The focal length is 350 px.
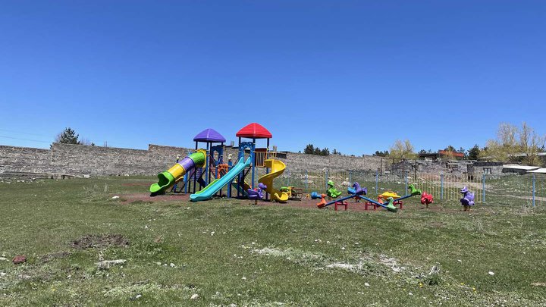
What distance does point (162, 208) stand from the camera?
1373 cm

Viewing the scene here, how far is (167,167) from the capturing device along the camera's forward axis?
126ft

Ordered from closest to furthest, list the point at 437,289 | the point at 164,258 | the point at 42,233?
1. the point at 437,289
2. the point at 164,258
3. the point at 42,233

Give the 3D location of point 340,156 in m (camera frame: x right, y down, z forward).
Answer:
(8.93, 0.40, 46.81)

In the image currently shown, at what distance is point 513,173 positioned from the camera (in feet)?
119

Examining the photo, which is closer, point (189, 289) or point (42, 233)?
point (189, 289)

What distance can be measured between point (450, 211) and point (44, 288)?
44.4 ft

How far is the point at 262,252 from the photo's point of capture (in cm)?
732

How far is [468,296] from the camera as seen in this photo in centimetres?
495

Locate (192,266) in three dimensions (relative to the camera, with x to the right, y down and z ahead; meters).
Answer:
(-1.41, 1.99, 6.18)

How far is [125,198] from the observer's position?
53.1ft

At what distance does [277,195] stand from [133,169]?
24672 mm

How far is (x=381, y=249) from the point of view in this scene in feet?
24.5

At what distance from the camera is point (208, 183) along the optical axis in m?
19.0

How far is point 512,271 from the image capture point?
606 centimetres

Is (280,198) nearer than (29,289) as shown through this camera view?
No

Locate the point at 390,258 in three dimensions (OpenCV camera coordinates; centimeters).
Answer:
(228, 205, 684)

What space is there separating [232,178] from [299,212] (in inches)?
222

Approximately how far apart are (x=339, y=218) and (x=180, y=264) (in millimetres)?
5684

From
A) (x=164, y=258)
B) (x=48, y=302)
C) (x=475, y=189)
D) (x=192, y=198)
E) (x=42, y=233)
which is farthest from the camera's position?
(x=475, y=189)

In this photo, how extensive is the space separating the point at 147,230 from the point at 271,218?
3.62 metres

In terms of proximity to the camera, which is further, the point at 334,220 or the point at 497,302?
the point at 334,220

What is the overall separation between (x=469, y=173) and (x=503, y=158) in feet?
76.4
